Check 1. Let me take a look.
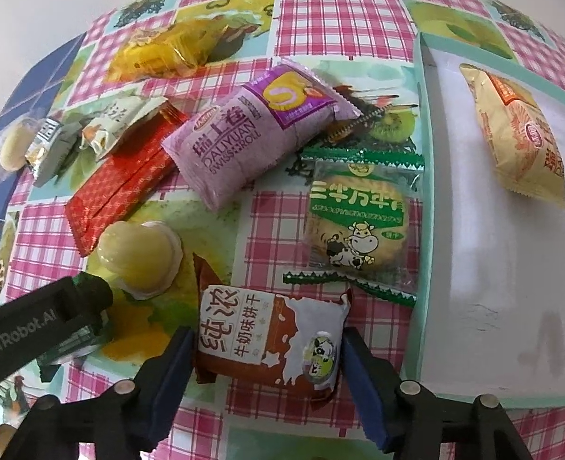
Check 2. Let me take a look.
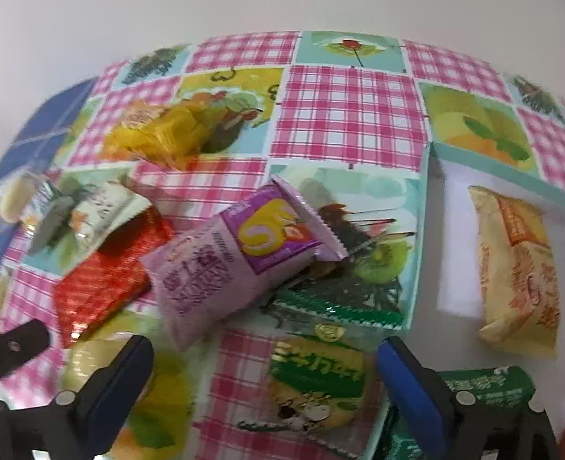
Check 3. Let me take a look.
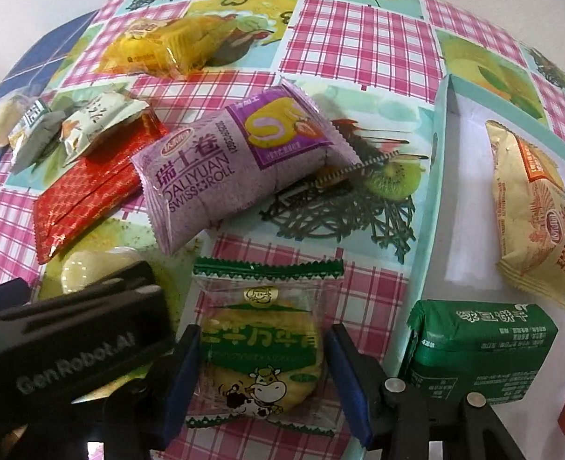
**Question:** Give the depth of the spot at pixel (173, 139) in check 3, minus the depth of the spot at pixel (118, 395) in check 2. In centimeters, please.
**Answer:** 5.9 cm.

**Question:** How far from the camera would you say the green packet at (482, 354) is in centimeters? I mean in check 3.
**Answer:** About 8.2 cm.

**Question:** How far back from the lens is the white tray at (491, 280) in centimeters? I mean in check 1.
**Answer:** About 12.6 cm.

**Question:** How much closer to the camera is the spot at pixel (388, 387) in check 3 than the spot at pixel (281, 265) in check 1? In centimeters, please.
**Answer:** 7.9 cm.

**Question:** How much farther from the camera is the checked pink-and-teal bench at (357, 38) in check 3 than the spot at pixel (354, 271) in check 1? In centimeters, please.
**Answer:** 6.5 cm.

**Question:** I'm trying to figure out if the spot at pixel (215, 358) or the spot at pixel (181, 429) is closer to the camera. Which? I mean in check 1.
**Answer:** The spot at pixel (215, 358).

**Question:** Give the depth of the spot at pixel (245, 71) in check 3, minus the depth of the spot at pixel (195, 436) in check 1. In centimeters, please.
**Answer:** 6.9 cm.

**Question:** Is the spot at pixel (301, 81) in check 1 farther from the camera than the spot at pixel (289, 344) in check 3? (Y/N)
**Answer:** Y.

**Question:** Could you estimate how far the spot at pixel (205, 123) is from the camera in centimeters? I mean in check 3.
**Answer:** About 12.7 cm.

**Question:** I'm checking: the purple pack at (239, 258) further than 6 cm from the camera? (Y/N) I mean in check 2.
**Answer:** Y.

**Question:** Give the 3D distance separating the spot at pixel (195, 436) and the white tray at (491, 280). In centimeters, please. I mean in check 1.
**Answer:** About 18.4 cm.

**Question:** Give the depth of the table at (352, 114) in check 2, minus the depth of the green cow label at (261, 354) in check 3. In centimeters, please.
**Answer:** 12.3 cm.

